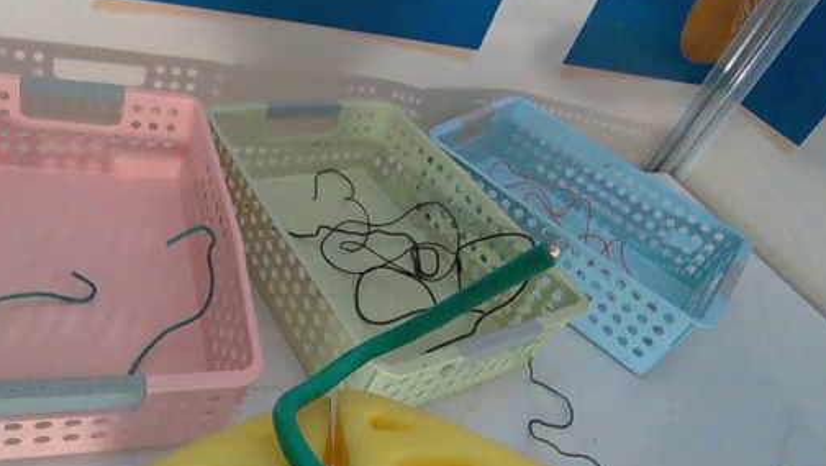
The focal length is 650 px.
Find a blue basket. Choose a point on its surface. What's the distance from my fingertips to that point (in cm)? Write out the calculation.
Where the fingertips would meet: pixel (336, 428), depth: about 9.4 cm
Blue basket: pixel (658, 263), depth: about 70.4 cm
Forward = object depth - fingertip depth = 70.4 - 9.4 = 61.0 cm
Right of the fingertips: about 36.4 cm
Down from the fingertips: about 4.8 cm
Straight-line distance = sqrt(forward^2 + right^2 + down^2) = sqrt(61.0^2 + 36.4^2 + 4.8^2) = 71.2 cm
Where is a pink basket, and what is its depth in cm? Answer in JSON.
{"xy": [27, 181], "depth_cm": 52.8}
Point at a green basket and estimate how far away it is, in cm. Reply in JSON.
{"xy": [276, 146], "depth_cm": 61.1}
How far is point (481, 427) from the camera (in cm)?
47.0
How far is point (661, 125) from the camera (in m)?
0.905
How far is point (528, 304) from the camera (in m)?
0.529
